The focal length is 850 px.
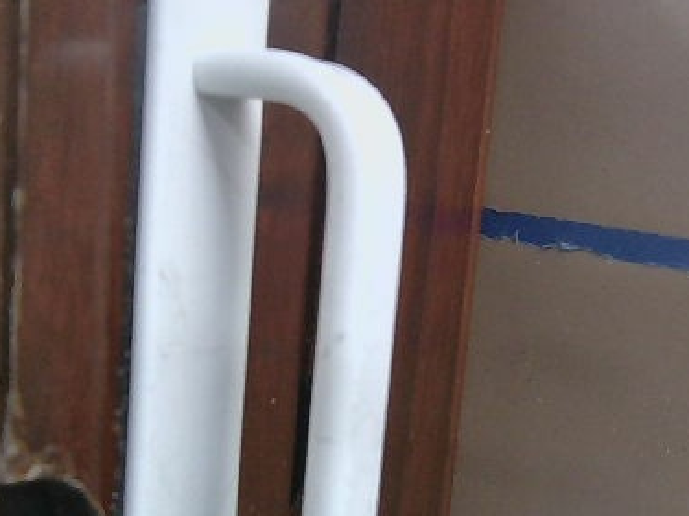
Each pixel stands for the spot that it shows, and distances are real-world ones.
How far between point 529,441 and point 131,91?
199mm

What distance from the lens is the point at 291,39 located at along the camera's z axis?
16.0 centimetres

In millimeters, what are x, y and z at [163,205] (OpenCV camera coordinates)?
(-27, -8, 129)

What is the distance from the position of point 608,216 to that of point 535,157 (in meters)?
0.030

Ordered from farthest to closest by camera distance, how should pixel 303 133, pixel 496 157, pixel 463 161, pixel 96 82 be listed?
pixel 496 157
pixel 463 161
pixel 303 133
pixel 96 82

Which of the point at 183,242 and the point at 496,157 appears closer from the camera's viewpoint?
the point at 183,242

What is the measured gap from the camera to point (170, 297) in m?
0.132

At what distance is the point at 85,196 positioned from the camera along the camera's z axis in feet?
0.392

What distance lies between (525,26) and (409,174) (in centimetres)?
8.6

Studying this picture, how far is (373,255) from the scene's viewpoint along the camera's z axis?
0.124 metres

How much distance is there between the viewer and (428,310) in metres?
0.244

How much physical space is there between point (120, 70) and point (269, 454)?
83 millimetres

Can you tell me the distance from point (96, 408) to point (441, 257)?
0.456ft

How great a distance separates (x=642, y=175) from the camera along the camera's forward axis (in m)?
0.257

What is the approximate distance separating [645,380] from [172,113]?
0.188 metres

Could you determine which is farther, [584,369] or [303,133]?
[584,369]

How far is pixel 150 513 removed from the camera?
133mm

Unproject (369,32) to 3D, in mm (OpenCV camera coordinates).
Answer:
(5, -49, 186)

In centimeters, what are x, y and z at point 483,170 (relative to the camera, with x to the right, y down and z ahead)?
(4.5, -2.8, 27.3)

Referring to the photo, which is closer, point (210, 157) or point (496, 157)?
point (210, 157)

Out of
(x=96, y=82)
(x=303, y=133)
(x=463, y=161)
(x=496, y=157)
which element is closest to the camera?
(x=96, y=82)

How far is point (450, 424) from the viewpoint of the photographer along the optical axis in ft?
0.917

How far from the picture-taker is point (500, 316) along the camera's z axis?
0.281m
